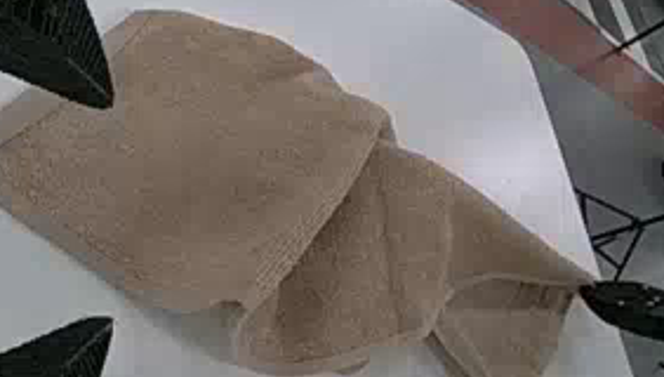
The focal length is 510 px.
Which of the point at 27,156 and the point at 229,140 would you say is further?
the point at 229,140

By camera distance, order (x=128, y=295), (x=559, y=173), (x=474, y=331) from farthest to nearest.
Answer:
(x=559, y=173)
(x=474, y=331)
(x=128, y=295)

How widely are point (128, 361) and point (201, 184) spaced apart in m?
0.105

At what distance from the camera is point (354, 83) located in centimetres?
46.9

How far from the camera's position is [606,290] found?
540 mm

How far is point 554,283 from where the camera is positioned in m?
0.518

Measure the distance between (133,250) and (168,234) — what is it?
0.021 metres

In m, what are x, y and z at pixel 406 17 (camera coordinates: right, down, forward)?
(0.082, -0.191, 0.586)

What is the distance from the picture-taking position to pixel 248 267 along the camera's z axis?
25.1cm

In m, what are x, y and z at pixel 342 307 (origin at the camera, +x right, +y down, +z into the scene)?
(0.006, 0.074, 0.315)

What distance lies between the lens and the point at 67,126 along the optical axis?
0.272 metres

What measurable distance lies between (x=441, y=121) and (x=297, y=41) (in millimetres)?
190

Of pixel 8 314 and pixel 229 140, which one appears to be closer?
pixel 8 314

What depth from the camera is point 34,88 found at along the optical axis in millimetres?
268

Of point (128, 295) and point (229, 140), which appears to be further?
point (229, 140)

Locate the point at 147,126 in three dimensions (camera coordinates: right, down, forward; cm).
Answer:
(-11.2, -3.8, 30.3)

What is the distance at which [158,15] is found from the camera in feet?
1.115

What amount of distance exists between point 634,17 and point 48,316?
6.707m

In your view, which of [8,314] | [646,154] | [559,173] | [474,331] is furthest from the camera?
[646,154]

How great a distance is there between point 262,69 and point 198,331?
186mm

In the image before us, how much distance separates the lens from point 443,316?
40.5 centimetres

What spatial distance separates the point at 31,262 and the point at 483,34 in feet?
2.108

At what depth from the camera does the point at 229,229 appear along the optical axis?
0.909ft
